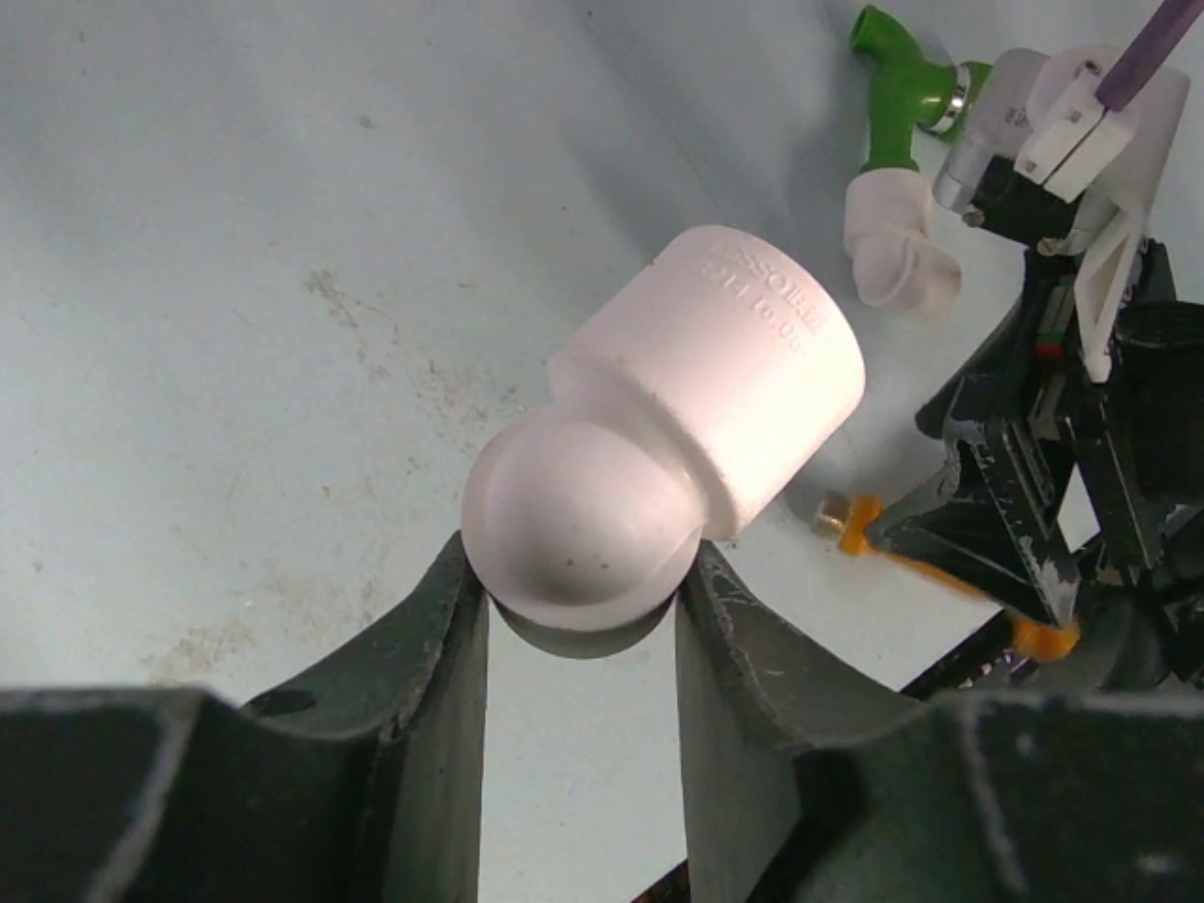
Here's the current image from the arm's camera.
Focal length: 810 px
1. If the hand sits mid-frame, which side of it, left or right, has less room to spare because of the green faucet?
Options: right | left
right
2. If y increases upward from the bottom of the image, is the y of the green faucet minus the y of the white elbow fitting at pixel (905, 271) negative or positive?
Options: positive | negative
positive
